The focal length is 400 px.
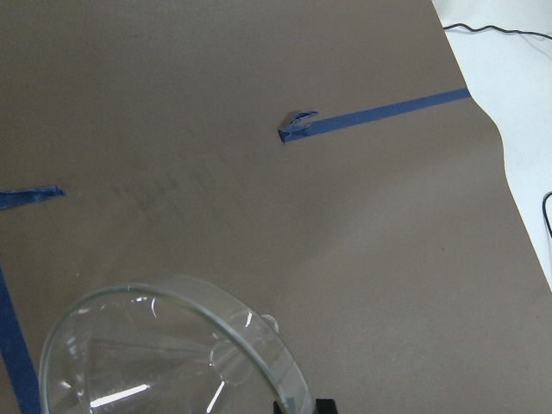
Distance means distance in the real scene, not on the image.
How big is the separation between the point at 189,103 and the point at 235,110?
0.031 metres

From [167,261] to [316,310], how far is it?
0.327 feet

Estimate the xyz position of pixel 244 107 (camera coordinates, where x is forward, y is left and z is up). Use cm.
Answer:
(26.7, 2.1, 6.8)

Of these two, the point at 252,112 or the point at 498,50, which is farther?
the point at 498,50

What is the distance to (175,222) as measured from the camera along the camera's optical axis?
9.01 inches

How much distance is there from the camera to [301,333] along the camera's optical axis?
9.76 inches

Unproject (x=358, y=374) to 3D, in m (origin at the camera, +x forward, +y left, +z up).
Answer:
(0.259, -0.053, -0.108)

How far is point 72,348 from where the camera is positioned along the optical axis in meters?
0.193

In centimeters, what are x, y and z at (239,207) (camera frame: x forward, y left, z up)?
(24.8, 2.3, 0.1)

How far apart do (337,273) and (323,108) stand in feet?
0.399

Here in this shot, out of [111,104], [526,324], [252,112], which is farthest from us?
[526,324]

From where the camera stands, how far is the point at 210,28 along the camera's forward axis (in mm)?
269

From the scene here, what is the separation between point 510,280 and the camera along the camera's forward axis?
34.6 centimetres

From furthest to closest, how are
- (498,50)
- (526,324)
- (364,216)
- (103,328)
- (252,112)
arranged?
(498,50), (526,324), (364,216), (252,112), (103,328)

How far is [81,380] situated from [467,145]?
1.132 feet

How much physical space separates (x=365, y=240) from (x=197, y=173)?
0.127 m

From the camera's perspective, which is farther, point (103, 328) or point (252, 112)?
point (252, 112)

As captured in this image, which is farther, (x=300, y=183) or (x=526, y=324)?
(x=526, y=324)

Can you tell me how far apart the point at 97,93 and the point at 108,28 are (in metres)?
0.043

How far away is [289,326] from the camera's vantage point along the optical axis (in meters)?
0.245

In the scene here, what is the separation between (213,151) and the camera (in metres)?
0.249

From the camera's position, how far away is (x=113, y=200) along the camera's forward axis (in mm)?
216

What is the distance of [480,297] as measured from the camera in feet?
1.069
